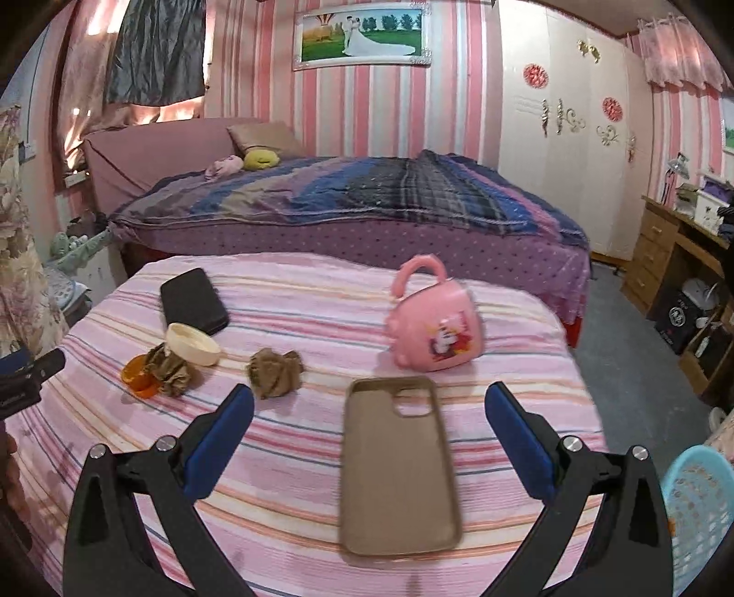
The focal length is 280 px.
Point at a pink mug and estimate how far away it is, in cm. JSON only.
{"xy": [434, 328], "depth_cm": 22.4}
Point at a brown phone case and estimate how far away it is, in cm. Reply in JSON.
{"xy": [398, 504], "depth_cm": 14.8}
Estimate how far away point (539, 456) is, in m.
0.06
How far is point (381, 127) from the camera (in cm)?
231.1
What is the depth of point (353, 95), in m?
2.17
